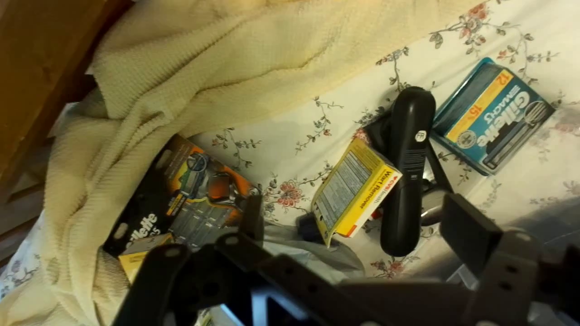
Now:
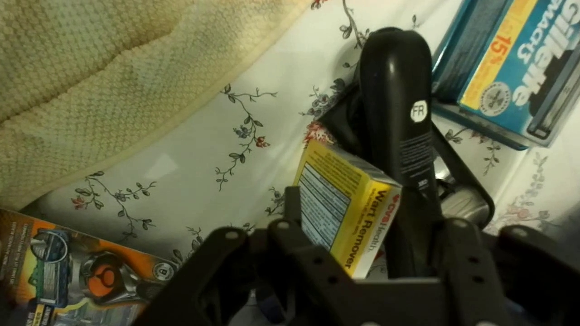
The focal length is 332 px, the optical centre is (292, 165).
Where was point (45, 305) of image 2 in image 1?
[183, 195]
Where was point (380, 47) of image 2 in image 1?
[407, 96]
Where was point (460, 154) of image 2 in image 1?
[444, 168]
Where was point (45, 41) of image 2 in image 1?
[243, 59]
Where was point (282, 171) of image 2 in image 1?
[335, 152]
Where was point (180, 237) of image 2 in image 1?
[264, 176]
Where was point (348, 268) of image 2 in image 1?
[361, 208]
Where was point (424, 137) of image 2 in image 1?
[421, 151]
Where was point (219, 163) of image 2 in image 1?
[300, 139]
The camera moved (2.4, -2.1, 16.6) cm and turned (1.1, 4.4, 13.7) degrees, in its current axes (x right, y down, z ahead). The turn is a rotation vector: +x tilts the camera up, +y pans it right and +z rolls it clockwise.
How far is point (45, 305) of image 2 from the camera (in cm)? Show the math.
In image 1: (183, 195)
Lens distortion: small
Without the rotation = (183, 195) rotated by (-1.1, -4.4, -13.7) degrees = (165, 231)
Shift in x = 165 - 45 = 120 px
Pixels from centre = 165 - 292 = -127 px
Depth = (focal length * move right - pixels from centre * move ahead) / shift = (332 * 2.4 - (-127) * 16.6) / 120 = (796.8 - (-2108.2)) / 120 = 2905 / 120 = 24.2 cm
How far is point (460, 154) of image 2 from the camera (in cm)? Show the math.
In image 1: (444, 168)
Lens distortion: small
Without the rotation = (444, 168) rotated by (-1.1, -4.4, -13.7) degrees = (412, 142)
Shift in x = 412 - 460 = -48 px
Pixels from centre = 412 - 292 = 120 px
Depth = (focal length * move right - pixels from centre * move ahead) / shift = (332 * 2.4 - 120 * 16.6) / (-48) = (796.8 - 1992) / (-48) = -1195.2 / (-48) = 24.9 cm
